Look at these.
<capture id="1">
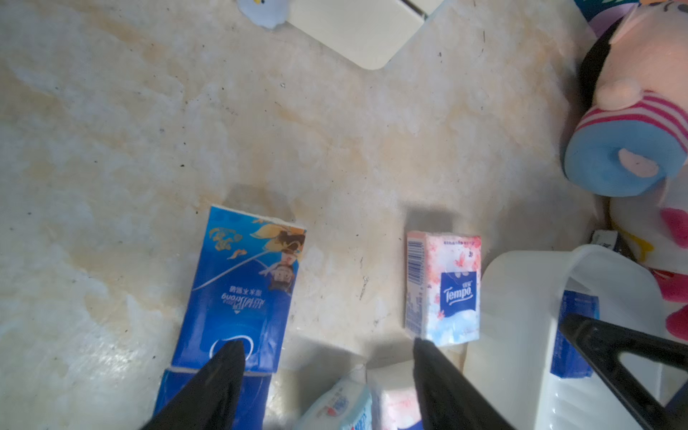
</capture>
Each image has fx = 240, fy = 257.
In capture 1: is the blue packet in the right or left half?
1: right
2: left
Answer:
2: left
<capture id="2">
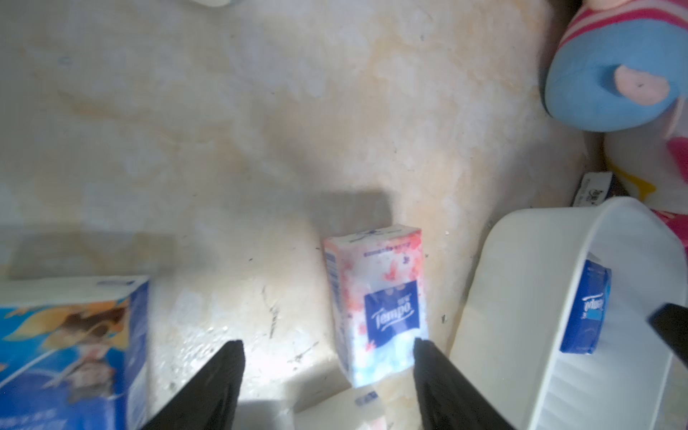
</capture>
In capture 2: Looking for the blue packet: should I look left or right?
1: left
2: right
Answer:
2: right
